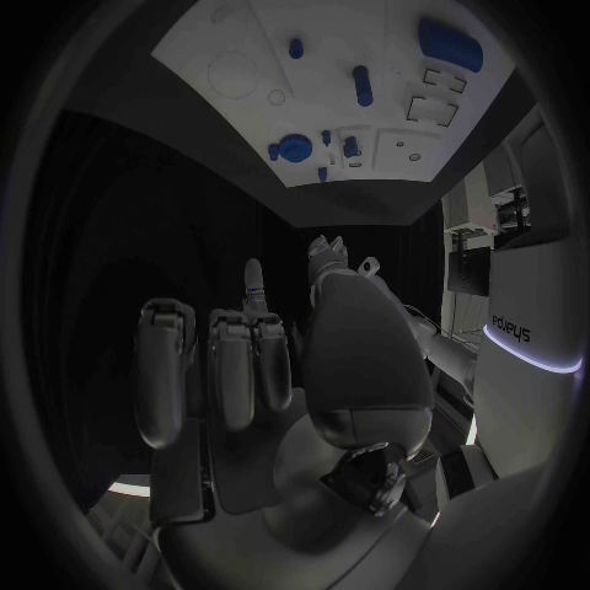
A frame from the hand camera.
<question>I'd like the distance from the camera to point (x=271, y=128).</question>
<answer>~0.218 metres</answer>
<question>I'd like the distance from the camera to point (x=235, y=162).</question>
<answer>~0.309 metres</answer>
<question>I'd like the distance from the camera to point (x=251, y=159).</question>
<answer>~0.303 metres</answer>
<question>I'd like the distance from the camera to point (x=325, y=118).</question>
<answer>~0.195 metres</answer>
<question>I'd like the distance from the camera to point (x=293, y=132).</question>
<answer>~0.227 metres</answer>
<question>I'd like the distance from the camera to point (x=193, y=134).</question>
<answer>~0.207 metres</answer>
